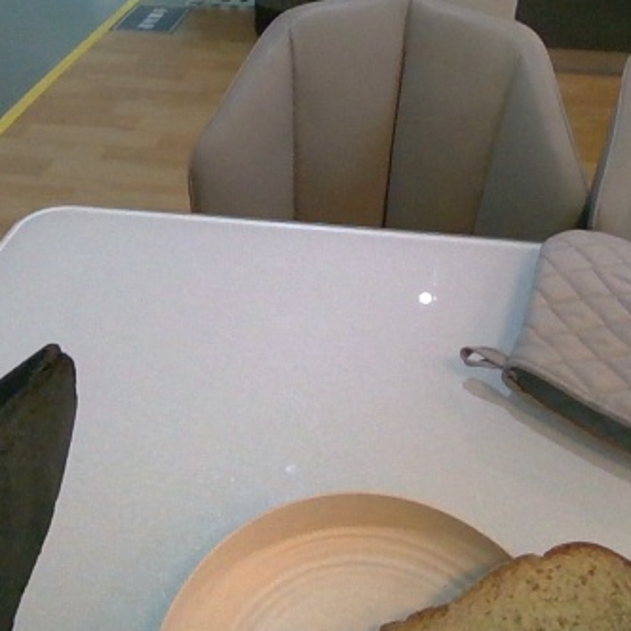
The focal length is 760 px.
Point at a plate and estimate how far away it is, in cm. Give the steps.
Location: (299, 588)
Edges: (189, 577), (478, 577)
Size in the image = 478 − 189 = 289 px
Physical size ≈ 16.5 cm
Distance from the camera = focal length × physical size / size in the image = 760 × 16.5 / 289 = 43.4 cm
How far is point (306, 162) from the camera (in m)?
0.926
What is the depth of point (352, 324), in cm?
66.7
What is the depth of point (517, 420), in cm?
56.7
